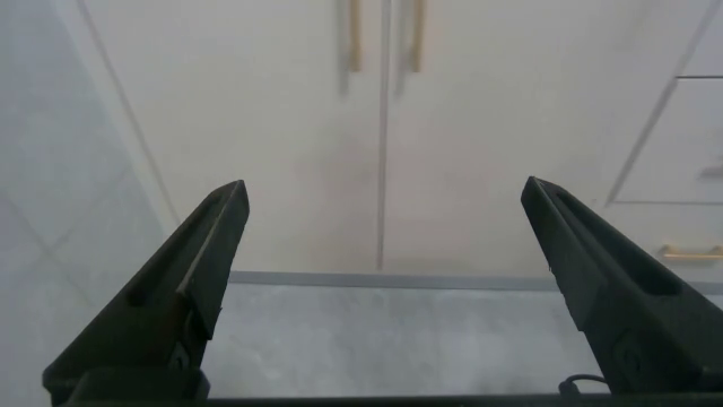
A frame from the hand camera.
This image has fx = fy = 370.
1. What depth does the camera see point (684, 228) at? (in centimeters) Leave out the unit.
68.1
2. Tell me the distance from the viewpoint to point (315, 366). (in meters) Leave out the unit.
0.769
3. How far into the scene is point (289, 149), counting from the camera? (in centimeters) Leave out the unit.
59.6
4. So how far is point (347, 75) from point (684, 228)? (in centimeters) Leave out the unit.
68.2
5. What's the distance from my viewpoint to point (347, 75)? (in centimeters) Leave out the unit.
51.4
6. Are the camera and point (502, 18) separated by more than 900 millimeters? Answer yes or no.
No.
